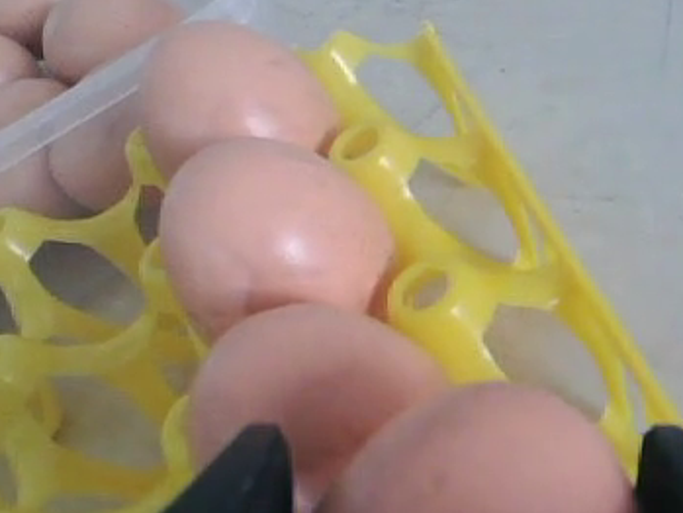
the brown egg seen at x=267, y=228 lateral side vs the fingertips: Left
required lateral move for the yellow tray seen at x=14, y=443: Left
the brown egg seen at x=267, y=228 forward distance from tips along the tool axis: 6 centimeters
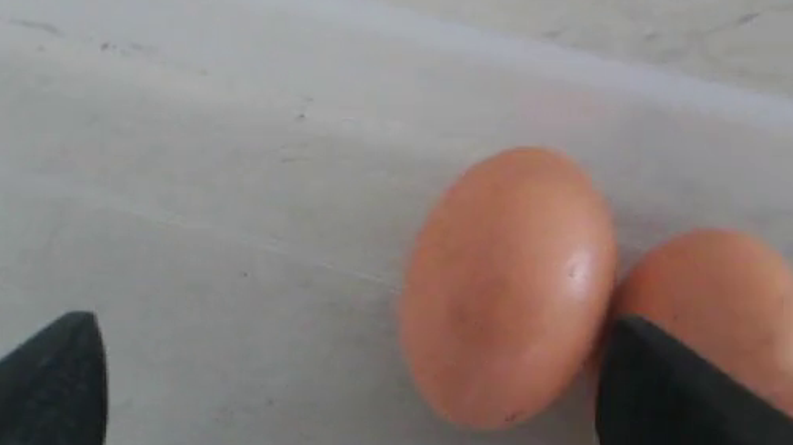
the brown egg seen at x=510, y=273 lateral side vs the fingertips: Right
the brown egg seen at x=510, y=273 forward distance from tips along the tool axis: 4 centimeters
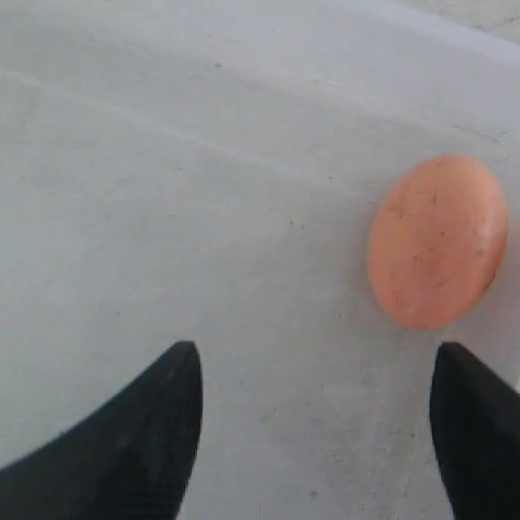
the brown egg seen at x=438, y=233 lateral side vs the fingertips: Right
the brown egg seen at x=438, y=233 forward distance from tips along the tool axis: 5 centimeters
